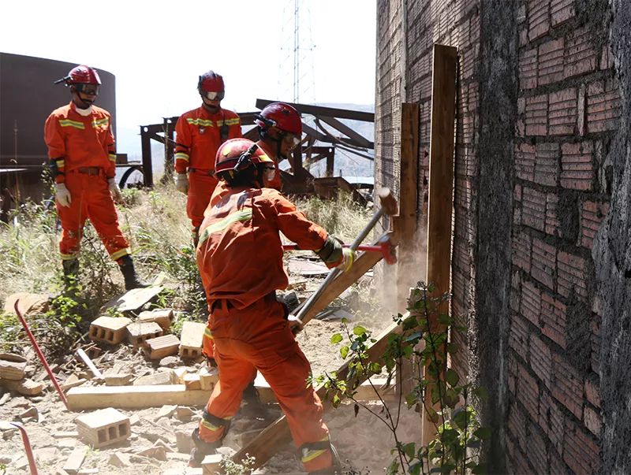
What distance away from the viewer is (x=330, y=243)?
334 cm

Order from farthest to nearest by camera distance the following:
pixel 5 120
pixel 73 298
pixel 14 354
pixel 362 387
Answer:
1. pixel 5 120
2. pixel 73 298
3. pixel 14 354
4. pixel 362 387

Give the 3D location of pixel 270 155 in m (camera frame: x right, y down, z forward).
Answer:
(-0.31, -0.57, 4.30)

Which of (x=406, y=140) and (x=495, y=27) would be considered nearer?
(x=495, y=27)

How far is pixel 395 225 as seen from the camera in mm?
4145

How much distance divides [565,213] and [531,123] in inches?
14.1

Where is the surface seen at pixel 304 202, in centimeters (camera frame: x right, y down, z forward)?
(-18, -59, 1058)

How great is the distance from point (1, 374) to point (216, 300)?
2638mm

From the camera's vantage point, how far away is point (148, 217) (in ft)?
29.2

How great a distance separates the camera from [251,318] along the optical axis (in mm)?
3109

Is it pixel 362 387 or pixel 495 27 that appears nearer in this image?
pixel 495 27

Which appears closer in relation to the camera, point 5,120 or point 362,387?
point 362,387

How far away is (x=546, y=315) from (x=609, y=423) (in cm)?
45

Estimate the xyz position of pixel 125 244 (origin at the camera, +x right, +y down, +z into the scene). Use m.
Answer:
(-1.96, 0.07, 6.43)

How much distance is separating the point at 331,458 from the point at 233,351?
2.46ft

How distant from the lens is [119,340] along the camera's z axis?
543 cm

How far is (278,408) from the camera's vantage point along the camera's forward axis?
4305mm

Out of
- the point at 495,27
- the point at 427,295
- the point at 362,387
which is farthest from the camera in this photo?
the point at 362,387

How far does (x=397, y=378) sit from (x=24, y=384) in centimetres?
286

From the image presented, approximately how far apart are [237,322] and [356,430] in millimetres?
1425

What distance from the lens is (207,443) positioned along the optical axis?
11.3 feet

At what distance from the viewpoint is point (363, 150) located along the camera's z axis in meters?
12.2

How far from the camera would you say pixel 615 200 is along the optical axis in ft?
4.11
